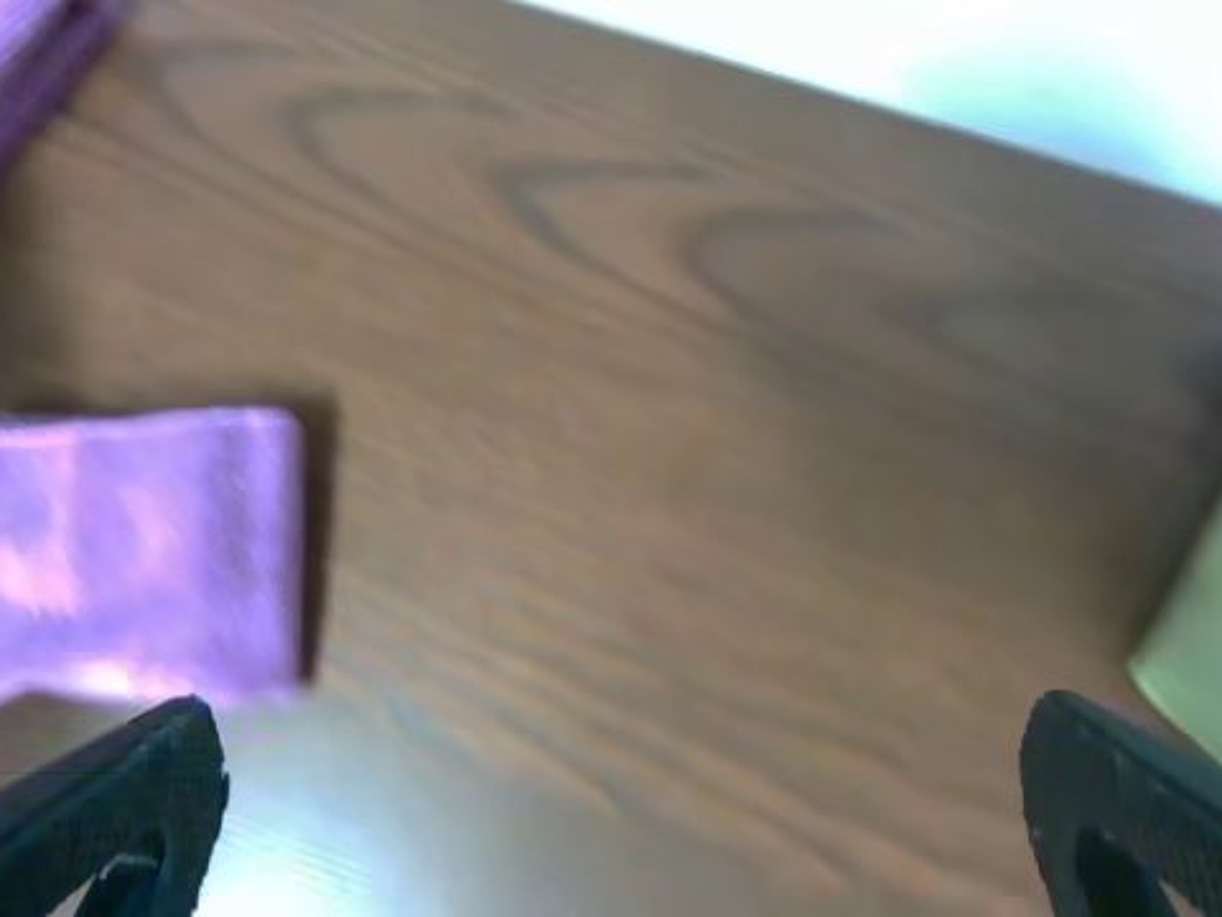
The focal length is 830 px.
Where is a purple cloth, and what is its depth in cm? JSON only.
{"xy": [85, 574], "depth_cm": 30.3}
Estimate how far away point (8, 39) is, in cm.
36.1
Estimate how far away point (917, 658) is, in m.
0.340
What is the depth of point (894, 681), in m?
0.338
